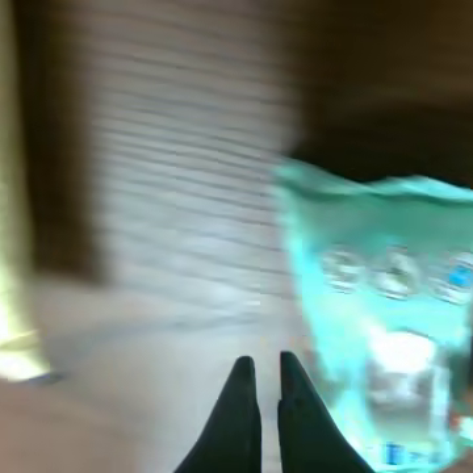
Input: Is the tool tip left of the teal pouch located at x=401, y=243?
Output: yes
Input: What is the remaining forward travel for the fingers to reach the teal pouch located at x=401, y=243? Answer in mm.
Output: 28 mm or so.
